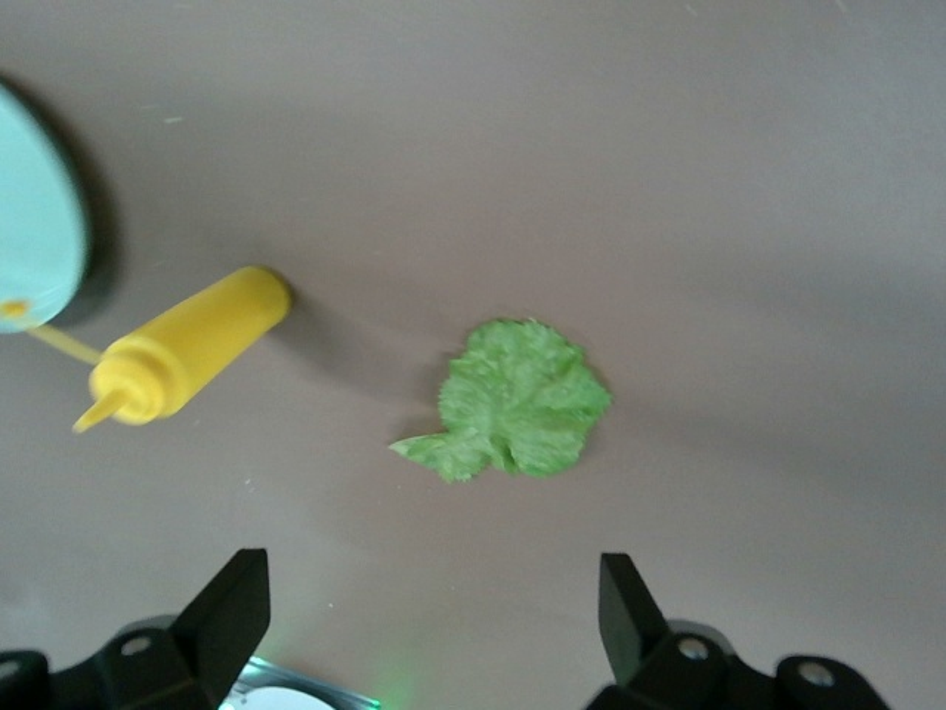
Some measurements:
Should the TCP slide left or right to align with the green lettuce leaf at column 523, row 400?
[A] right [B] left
[A] right

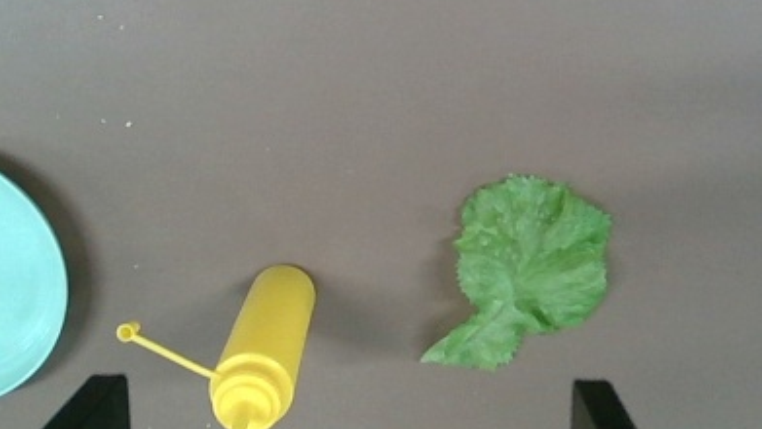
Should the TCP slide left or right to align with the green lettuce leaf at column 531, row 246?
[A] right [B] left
[A] right

